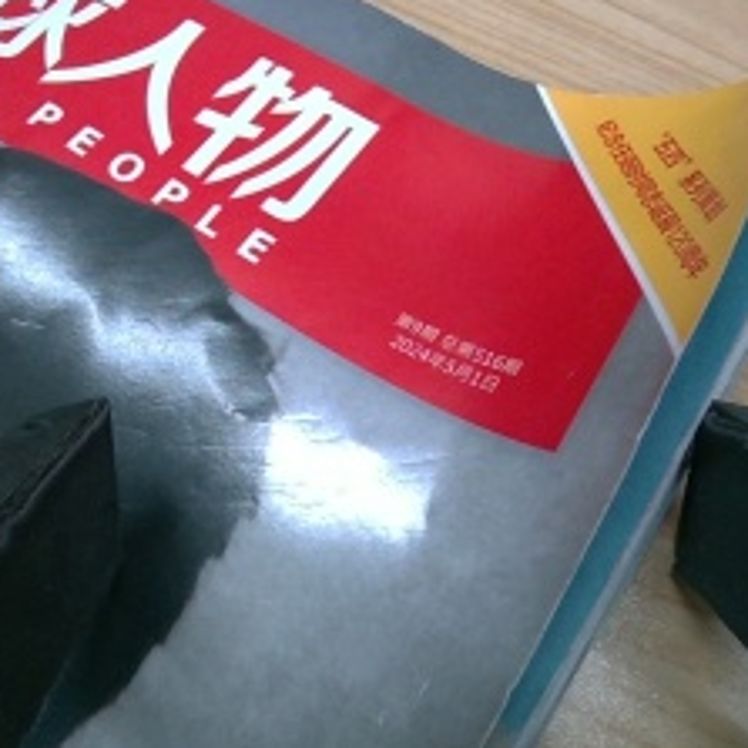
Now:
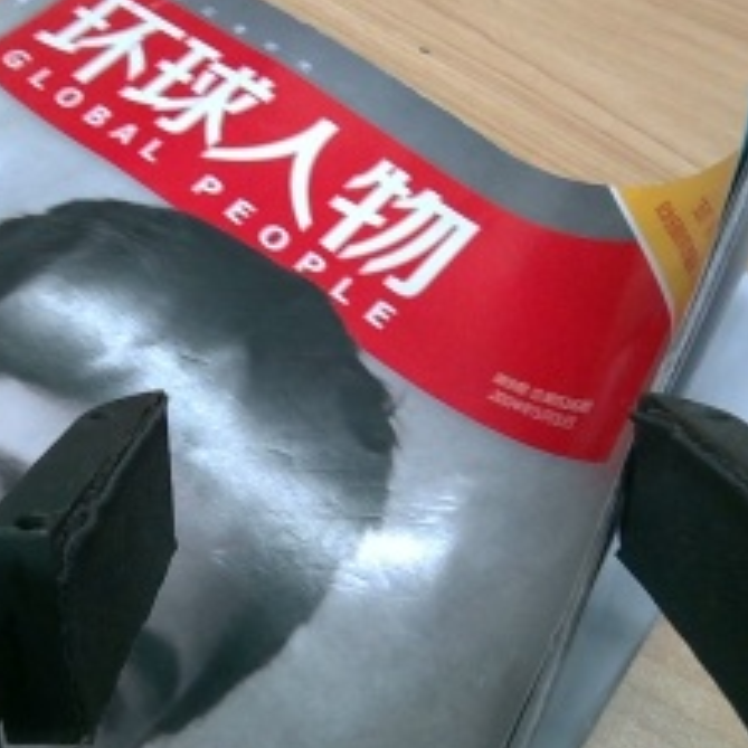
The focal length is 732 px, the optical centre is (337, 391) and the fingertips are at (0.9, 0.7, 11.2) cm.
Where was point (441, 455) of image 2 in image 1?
[331, 419]
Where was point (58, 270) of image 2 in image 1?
out of view
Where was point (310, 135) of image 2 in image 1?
[170, 41]
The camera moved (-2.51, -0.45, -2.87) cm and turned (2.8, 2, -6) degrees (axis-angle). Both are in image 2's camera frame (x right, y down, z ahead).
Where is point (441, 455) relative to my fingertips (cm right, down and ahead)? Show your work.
In image 1: (331, 419)
Lens distortion: small
With the camera's turn undone = (331, 419) rotated by (-2.8, -2, 6) degrees = (301, 453)
Disparity in x = 301 - 441 = -140 px
Pixels from centre = 301 - 337 = -36 px
Depth = (focal length * move right - pixels from centre * move ahead) / disparity = (732 * (-2.51) - (-36) * (-2.87)) / (-140) = (-1837.32 - 103.32) / (-140) = -1940.64 / (-140) = 13.9 cm
Right of the camera = (x - centre x) * depth / focal length = (441 - 337) * 13.9 / 732 = 2.0 cm
Down from the camera = (y - centre y) * depth / focal length = (455 - 391) * 13.9 / 732 = 1.2 cm
From the fingertips = (right, down, depth) - fingertips = (2.0, 1.2, 13.9) - (0.9, 0.7, 11.2) = (1.1, 0.5, 2.7) cm
If I closed now, would that point be between the fingertips? no
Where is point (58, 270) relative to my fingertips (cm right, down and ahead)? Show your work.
In image 1: out of view, so can't triangulate
Depth by eye: about 15.6 cm
Right of the camera = (x - centre x) * depth / focal length = (58 - 337) * 15.6 / 732 = -5.9 cm
Down from the camera = (y - centre y) * depth / focal length = (270 - 391) * 15.6 / 732 = -2.6 cm
From the fingertips = (right, down, depth) - fingertips = (-5.9, -2.6, 15.6) - (0.9, 0.7, 11.2) = (-6.8, -3.3, 4.4) cm
If I closed now, would that point be between the fingertips? no
